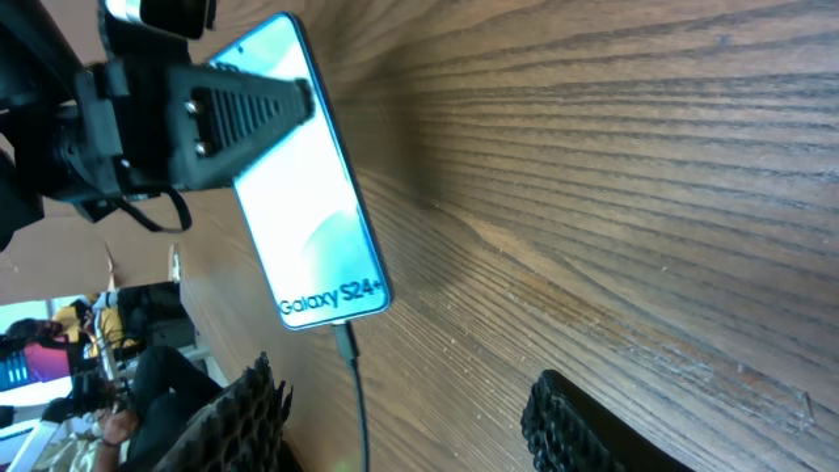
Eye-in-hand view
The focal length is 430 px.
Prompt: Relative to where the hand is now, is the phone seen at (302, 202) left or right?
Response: left

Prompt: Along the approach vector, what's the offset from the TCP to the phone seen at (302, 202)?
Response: 14 cm

